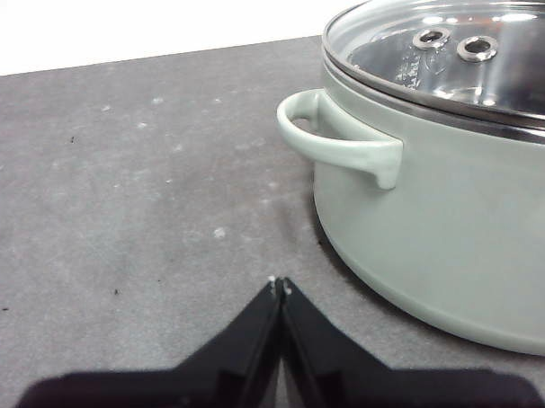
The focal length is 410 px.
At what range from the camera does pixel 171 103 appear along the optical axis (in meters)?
0.53

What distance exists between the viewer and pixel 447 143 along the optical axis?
16.4 cm

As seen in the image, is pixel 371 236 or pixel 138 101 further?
pixel 138 101

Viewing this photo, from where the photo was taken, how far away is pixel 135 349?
24.2 cm

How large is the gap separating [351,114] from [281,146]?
0.23 meters

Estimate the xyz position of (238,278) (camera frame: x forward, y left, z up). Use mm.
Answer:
(281, 23, -51)

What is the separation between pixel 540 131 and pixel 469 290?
0.272ft

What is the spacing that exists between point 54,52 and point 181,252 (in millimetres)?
540

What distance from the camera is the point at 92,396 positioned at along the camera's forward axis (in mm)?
53

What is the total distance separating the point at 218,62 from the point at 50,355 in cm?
51.8

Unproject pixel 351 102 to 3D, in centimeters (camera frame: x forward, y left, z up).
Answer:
(19.7, -3.8, 4.9)

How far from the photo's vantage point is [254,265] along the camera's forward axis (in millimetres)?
289

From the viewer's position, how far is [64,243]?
32.3 cm

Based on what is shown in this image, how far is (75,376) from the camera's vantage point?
57 millimetres

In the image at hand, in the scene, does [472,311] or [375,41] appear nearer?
[472,311]

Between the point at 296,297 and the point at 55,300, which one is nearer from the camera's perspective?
the point at 296,297

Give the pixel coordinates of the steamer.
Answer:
(453, 199)

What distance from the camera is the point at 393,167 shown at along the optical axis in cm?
18.3
